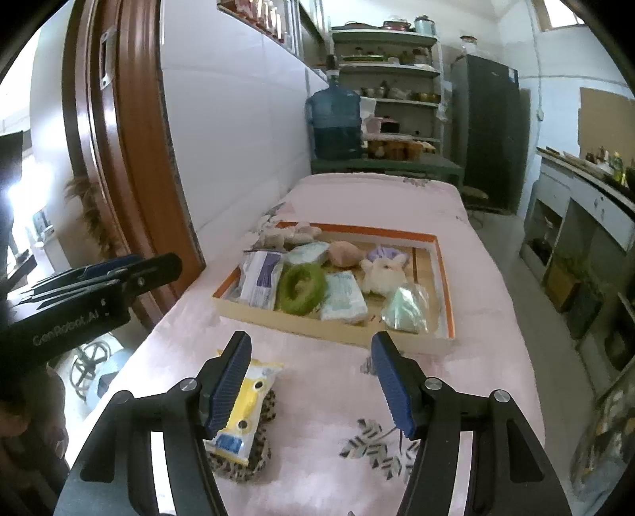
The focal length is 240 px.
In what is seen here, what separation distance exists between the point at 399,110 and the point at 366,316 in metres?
2.406

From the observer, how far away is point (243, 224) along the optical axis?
1.839 ft

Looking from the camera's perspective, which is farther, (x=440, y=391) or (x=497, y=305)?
(x=497, y=305)

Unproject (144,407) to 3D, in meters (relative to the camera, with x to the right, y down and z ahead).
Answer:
(-0.059, 0.047, 0.060)

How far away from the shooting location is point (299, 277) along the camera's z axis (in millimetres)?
329

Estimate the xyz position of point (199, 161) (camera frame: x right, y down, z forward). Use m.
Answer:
(-0.205, -0.198, 0.375)

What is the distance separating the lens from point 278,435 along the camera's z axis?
7.33 inches

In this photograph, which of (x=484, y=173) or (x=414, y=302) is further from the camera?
(x=484, y=173)

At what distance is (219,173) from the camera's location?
44.5 centimetres

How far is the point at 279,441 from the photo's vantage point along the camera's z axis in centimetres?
18.1

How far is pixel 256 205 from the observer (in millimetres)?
623

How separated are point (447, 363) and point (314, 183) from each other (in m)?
0.683

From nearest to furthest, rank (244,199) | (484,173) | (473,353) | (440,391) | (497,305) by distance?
1. (440,391)
2. (473,353)
3. (497,305)
4. (244,199)
5. (484,173)

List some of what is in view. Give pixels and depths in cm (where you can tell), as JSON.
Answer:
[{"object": "pale green pouch", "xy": [404, 310], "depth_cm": 25.4}, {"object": "yellow cartoon tissue pack", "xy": [242, 413], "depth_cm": 17.9}, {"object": "pink cloth", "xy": [337, 397], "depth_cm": 21.7}, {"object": "white plush", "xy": [383, 273], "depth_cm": 30.4}, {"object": "shallow orange-rimmed tray", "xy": [434, 275], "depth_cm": 34.4}, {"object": "green ring", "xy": [300, 287]}]

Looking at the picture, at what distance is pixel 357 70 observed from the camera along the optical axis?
1667 mm

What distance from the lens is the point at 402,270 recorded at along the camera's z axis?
1.006 ft

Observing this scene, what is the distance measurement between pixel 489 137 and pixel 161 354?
8.258 ft

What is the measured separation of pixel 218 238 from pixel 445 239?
45.9 cm
